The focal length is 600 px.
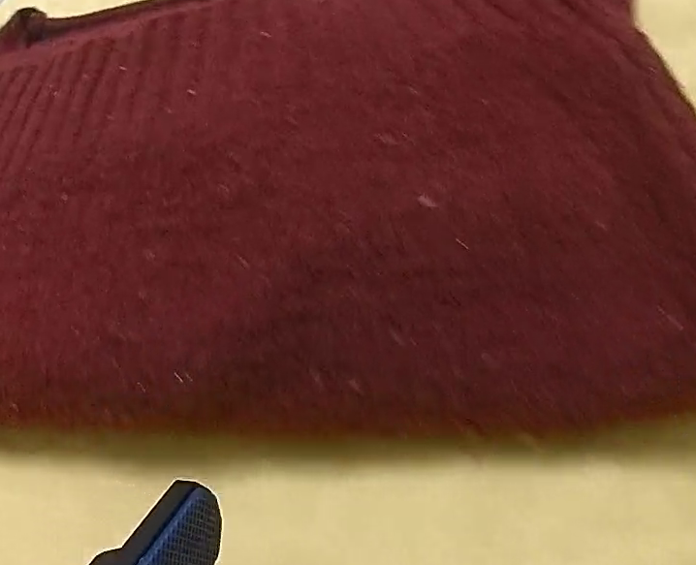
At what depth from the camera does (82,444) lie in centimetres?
18.4

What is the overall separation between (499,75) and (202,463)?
0.154 meters

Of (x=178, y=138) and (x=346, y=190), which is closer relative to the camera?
(x=346, y=190)

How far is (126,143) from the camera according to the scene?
8.08 inches

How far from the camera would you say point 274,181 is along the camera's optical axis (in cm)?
18.0

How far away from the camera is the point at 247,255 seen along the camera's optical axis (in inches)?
6.74

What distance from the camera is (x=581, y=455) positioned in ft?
0.493

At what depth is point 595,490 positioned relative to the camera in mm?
144

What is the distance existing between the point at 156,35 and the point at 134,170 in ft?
0.245

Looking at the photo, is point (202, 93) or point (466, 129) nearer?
point (466, 129)

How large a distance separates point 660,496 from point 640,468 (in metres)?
0.010

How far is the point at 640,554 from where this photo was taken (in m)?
0.132

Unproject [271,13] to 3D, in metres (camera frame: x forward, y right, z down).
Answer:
(0.226, -0.035, -0.109)

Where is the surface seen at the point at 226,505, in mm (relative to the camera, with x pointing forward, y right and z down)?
(165, -38, 64)

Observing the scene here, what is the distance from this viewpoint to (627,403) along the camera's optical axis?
0.459 feet

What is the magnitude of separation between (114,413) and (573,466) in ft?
0.441

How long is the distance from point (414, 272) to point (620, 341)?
5.9cm

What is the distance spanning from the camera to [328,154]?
0.181 meters

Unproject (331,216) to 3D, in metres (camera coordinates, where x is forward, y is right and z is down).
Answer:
(0.171, -0.005, -0.019)

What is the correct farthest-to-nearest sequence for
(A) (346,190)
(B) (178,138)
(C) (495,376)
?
(B) (178,138)
(A) (346,190)
(C) (495,376)

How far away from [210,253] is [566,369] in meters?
0.106

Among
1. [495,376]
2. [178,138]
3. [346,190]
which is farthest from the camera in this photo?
[178,138]

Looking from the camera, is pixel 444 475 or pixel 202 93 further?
pixel 202 93
